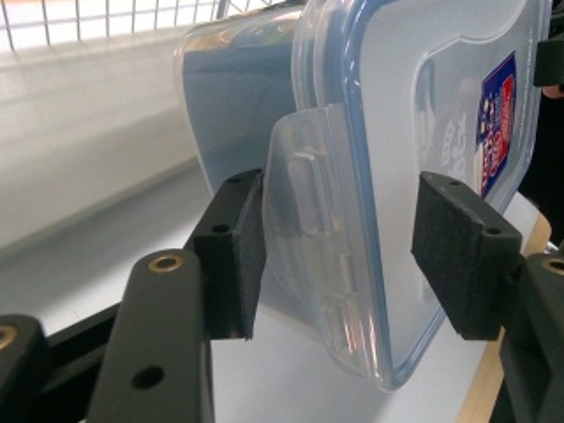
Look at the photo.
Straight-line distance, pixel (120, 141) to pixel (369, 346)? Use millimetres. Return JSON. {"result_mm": 236}
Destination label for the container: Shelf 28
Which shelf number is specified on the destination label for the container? The destination label specifies shelf 28.
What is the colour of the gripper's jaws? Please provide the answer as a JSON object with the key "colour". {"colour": "black"}
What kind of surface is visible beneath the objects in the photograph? A plain, smooth, white or pale grey surface is visible beneath the objects.
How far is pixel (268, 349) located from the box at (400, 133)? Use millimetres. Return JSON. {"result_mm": 172}
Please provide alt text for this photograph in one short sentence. A clear plastic container with a lid is positioned between the jaws of a gripper.
